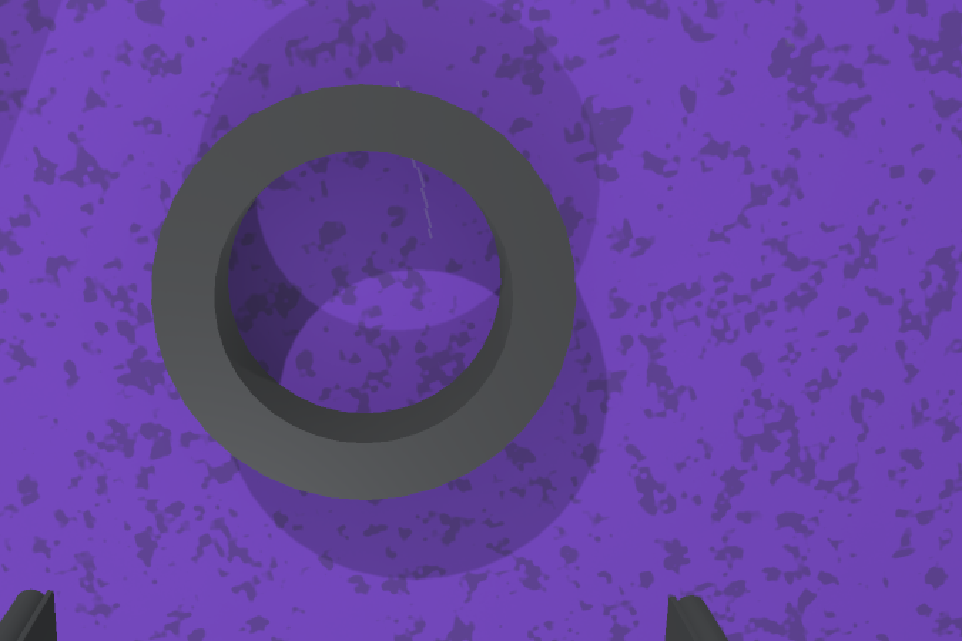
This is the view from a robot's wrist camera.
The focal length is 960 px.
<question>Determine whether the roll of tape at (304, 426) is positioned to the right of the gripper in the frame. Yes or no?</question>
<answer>No</answer>
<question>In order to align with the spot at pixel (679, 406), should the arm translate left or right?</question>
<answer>Right</answer>
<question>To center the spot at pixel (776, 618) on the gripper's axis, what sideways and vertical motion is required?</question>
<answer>Right: 4.9in; down: 2.8in</answer>
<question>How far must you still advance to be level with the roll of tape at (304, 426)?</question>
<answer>Roughly 3.6in</answer>
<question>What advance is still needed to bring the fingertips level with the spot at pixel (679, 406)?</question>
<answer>Roughly 4.4in</answer>
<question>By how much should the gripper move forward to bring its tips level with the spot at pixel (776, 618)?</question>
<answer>Roughly 4.3in</answer>
